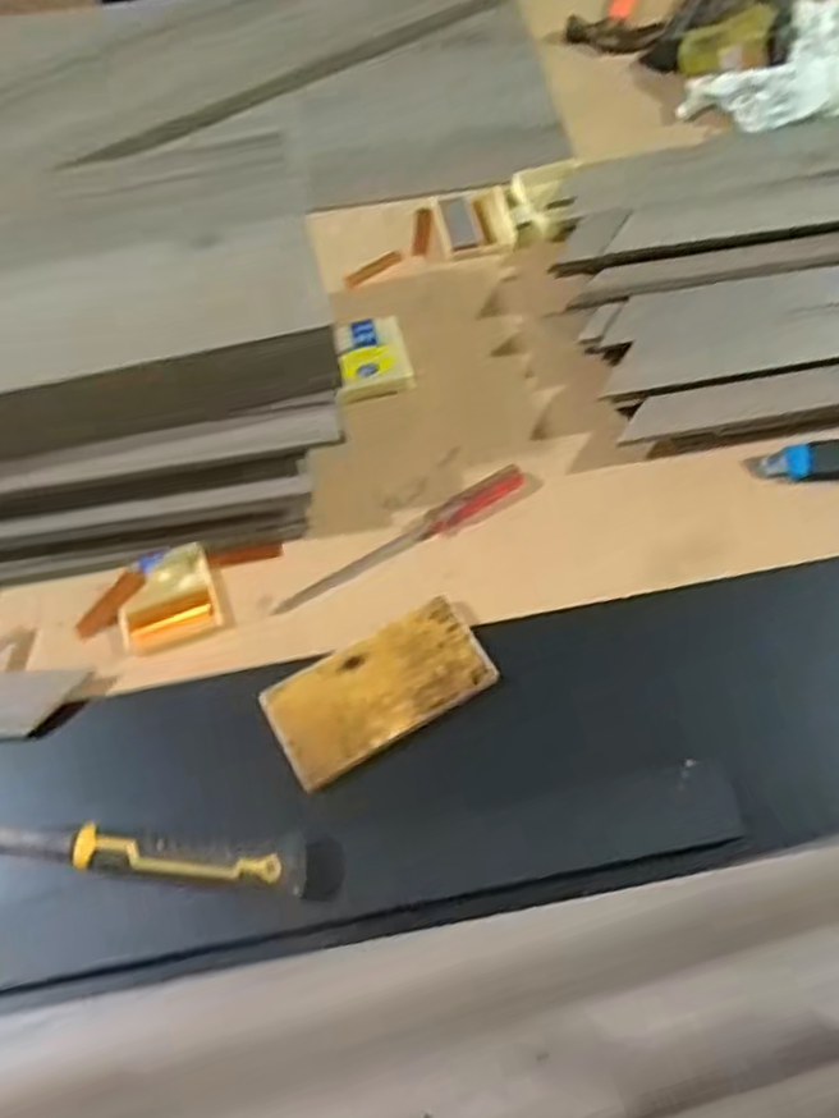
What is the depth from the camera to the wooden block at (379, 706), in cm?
58.9
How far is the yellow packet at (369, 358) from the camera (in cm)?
71.7
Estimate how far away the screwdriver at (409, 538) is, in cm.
64.7
